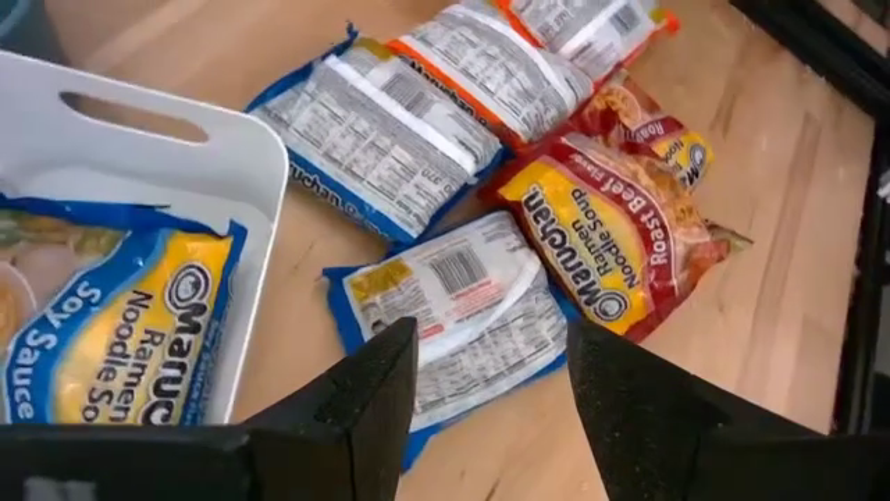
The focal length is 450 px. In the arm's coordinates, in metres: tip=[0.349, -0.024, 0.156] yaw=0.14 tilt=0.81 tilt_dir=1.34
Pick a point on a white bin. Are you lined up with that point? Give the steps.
White bin: pixel (75, 157)
Where the gripper would land if it went straight down: (364, 394)
Offset right in the image ~ -0.153 m
Offset up in the image ~ 0.102 m
Image right, in the arm's axes = (cos(yaw), sin(yaw)) = (cos(0.14), sin(0.14)) = (0.990, 0.140)
Image up, in the arm's axes = (-sin(yaw), cos(yaw)) = (-0.140, 0.990)
Move = offset right * image right + offset up * image up = -0.153 * (0.990, 0.140) + 0.102 * (-0.140, 0.990) = (-0.166, 0.080) m
Goal = tip + move = (0.349, -0.024) + (-0.166, 0.080) = (0.183, 0.056) m
Length of the move = sqrt((-0.166)**2 + 0.080**2) = 0.184 m
Lined up (within 0.02 m)? 0.184 >= 0.02, so no
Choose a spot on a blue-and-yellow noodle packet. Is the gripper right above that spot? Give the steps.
Blue-and-yellow noodle packet: pixel (116, 269)
Where the gripper would land if it went straight down: (364, 394)
Offset right in the image ~ -0.123 m
Offset up in the image ~ 0.049 m
Image right, in the arm's axes = (cos(yaw), sin(yaw)) = (cos(0.14), sin(0.14)) = (0.990, 0.140)
Image up, in the arm's axes = (-sin(yaw), cos(yaw)) = (-0.140, 0.990)
Move = offset right * image right + offset up * image up = -0.123 * (0.990, 0.140) + 0.049 * (-0.140, 0.990) = (-0.129, 0.031) m
Goal = tip + move = (0.349, -0.024) + (-0.129, 0.031) = (0.220, 0.007) m
Length of the move = sqrt((-0.129)**2 + 0.031**2) = 0.133 m
Lined up (within 0.02 m)? 0.133 >= 0.02, so no
